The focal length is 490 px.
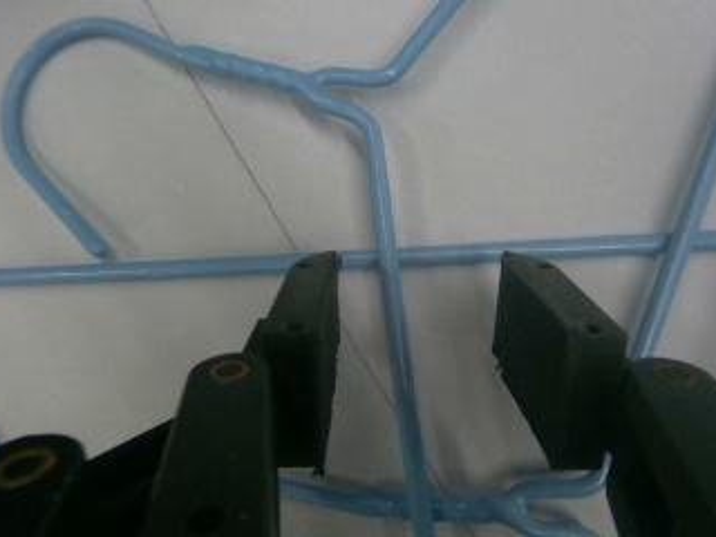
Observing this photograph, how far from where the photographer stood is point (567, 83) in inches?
4.63

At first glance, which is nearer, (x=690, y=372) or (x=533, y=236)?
(x=690, y=372)

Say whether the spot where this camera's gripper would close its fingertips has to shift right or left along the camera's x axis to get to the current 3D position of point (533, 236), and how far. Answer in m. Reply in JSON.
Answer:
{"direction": "right", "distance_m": 0.030}

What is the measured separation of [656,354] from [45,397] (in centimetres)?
15.2

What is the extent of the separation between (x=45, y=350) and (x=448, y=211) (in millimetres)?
109

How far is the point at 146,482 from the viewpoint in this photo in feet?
0.212

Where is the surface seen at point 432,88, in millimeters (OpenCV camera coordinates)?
(19, -45, 121)

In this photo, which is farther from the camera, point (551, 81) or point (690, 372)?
point (551, 81)

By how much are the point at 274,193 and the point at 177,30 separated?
0.051 metres

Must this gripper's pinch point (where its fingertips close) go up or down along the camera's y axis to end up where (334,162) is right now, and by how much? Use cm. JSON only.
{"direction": "up", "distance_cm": 3.3}

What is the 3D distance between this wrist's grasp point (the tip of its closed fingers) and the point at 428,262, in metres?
0.011

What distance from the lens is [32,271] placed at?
0.420 feet

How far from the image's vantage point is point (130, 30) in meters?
0.130

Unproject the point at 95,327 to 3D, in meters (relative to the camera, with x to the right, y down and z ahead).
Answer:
(-0.067, 0.015, 0.127)

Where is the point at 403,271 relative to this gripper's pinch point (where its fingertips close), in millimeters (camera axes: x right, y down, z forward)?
(-2, -6, 7)

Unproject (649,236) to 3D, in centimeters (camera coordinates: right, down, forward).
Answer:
(7.0, -0.8, 11.3)

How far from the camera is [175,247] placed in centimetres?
12.6

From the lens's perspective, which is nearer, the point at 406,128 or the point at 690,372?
the point at 690,372

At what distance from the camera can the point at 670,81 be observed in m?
0.115

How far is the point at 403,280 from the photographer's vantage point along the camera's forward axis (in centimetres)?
11.9

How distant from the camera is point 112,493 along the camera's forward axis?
62 millimetres

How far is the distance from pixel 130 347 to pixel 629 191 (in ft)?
0.425

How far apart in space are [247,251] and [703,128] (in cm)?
11.6

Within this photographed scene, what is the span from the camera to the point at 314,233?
0.401 feet

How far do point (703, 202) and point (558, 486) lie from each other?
0.075 m
